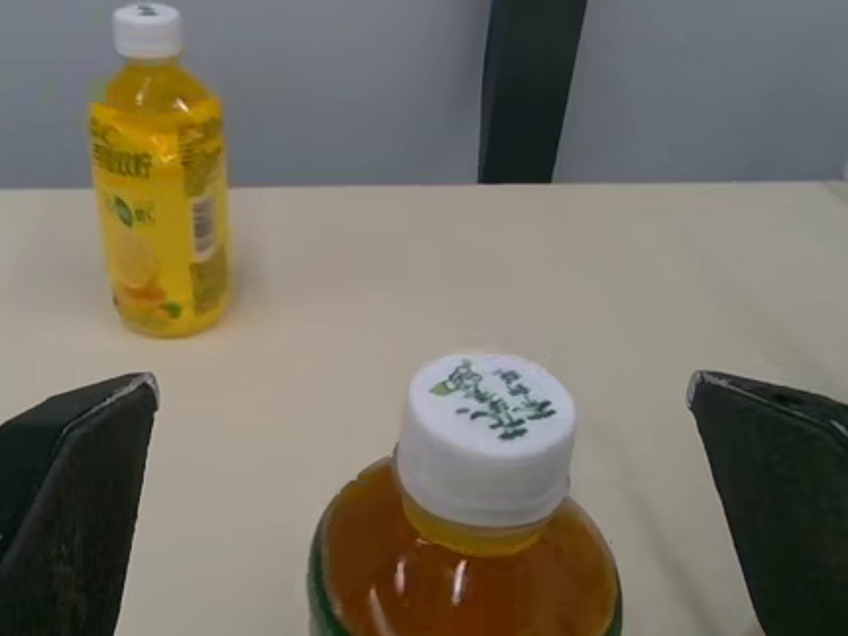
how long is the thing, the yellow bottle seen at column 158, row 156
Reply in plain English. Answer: The physical length of the yellow bottle seen at column 158, row 156 comes to roughly 6.1 inches.
